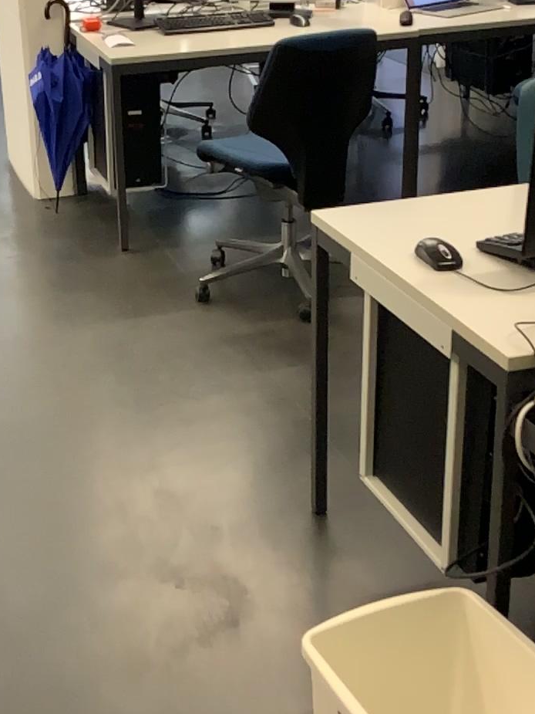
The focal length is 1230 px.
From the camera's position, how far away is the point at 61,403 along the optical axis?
3.41 meters

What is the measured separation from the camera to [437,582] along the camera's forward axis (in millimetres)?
2478

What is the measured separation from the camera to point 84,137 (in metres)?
4.72

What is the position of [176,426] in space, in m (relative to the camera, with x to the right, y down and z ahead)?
(-0.24, 0.18, 3.29)

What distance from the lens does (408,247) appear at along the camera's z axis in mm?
2399

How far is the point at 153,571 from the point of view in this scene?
106 inches

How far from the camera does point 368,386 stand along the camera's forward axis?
8.44 ft

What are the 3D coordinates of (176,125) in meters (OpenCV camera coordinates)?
(-0.32, -0.82, 4.29)

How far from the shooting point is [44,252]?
451cm

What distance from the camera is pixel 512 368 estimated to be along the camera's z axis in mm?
1981

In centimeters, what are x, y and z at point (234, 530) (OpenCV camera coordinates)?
(-8, 39, 284)

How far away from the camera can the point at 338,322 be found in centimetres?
259
